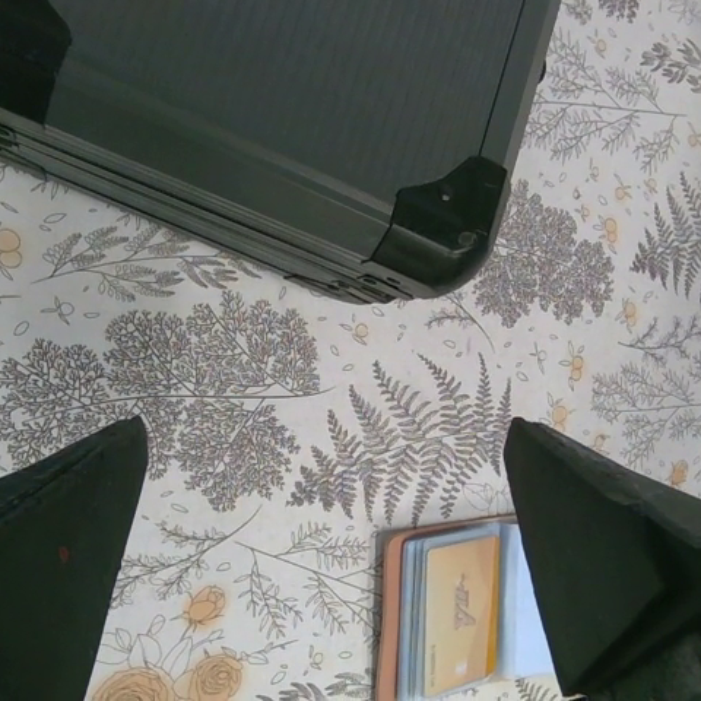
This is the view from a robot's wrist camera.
Q1. Which way should the camera pan to bring the yellow card near 462,562 to the middle of the frame: right or left?
A1. right

Q2. Are both of these false from the camera's view: 'the yellow card near 462,562 is right of the gripper' and 'the gripper is left of the yellow card near 462,562'?
A2. no

